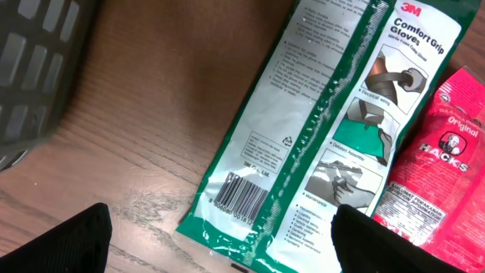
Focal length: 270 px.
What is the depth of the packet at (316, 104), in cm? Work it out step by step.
True size ≈ 12.6 cm
Endpoints: (259, 75), (398, 146)
Size in pixels = √((398 - 259)² + (146 - 75)²) = 156 px
Depth = focal length · true size / size in pixels = 270 · 12.6 / 156 = 21.8 cm
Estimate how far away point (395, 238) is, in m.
0.068
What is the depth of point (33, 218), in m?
0.229
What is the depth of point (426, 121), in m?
0.219
